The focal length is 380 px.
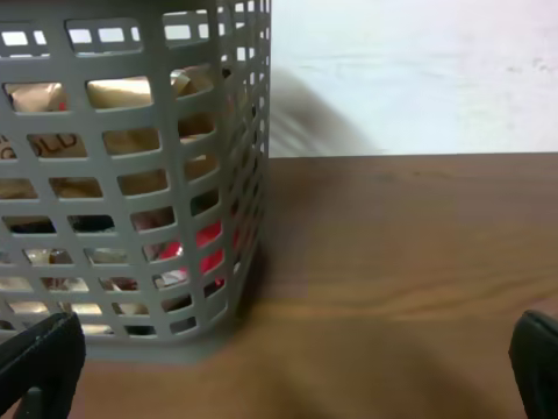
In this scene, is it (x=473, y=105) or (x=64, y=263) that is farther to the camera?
(x=473, y=105)

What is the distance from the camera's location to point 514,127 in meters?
0.567

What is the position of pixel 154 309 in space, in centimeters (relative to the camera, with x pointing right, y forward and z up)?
(-8.0, 25.0, -6.4)

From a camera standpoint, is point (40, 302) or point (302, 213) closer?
point (40, 302)

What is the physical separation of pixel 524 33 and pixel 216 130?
0.521 metres

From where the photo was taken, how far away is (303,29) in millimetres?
532

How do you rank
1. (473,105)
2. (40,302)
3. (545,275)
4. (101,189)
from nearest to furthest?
(101,189) < (40,302) < (545,275) < (473,105)

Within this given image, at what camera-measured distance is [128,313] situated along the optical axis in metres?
0.258

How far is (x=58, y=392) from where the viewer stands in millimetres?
89

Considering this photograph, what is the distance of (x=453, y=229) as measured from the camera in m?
0.420

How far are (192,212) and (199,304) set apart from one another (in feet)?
0.238

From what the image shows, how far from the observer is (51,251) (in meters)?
0.236

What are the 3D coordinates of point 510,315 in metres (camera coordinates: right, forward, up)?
(0.198, 0.307, -0.091)

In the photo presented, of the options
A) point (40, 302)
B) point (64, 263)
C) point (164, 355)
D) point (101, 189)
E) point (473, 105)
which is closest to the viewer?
point (101, 189)

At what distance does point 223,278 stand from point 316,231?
0.622 ft

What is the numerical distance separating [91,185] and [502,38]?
1.842 feet

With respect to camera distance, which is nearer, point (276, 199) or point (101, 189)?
point (101, 189)

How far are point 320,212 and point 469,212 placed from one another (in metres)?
0.183

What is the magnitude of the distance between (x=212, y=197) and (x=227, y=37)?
0.090 m

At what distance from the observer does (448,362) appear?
0.275 m

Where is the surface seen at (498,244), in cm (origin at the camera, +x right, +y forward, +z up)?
(23.7, 39.0, -3.8)

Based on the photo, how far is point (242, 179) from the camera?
270mm

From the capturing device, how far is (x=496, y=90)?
0.543 metres
